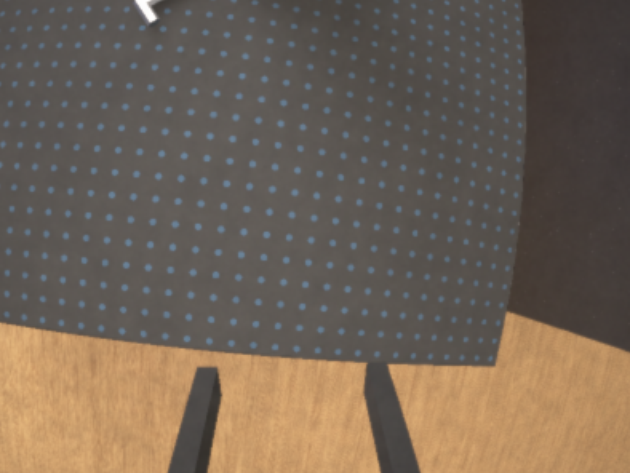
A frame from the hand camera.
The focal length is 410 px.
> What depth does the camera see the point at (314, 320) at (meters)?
0.21 meters
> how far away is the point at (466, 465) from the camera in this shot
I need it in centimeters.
126 centimeters
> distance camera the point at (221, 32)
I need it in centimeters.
20 centimeters
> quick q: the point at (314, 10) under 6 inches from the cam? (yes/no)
No
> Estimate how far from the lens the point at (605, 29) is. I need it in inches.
18 inches
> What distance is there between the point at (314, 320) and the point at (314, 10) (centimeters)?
17 centimeters
